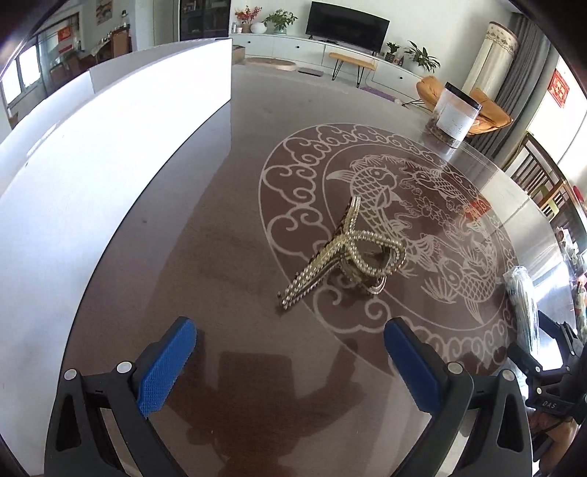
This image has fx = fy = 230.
Are the camera and the surface at (241,426) separated by more than 16 centimeters?
=> No
At what distance from the camera does the surface at (266,202) appear, in centimetres? Leave out the unit.
=> 17.4
From this vantage point, how far off is the surface at (403,207), in centimetres? Leave out the unit.
=> 19.7
The surface at (125,112) is less than 5.8 centimeters from camera, true?
=> No
what's the real distance the surface at (241,426) to the surface at (403,207)
Measure in centimetres. Leave out the unit.
=> 22.3
Where along the depth axis is the surface at (363,84), counting from the camera, in centimetres? Leave out the unit.
=> 195.5
